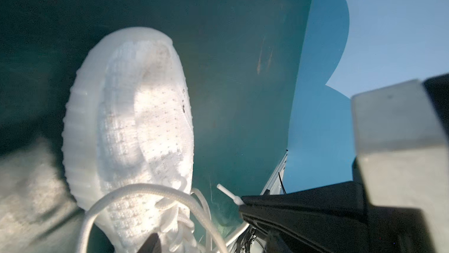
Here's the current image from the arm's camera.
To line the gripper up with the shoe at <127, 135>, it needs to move 4.3 centimeters left.
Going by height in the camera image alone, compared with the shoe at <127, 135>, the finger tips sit lower.
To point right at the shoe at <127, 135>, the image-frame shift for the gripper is up.
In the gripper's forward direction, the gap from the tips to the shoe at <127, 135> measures 2.8 centimeters.
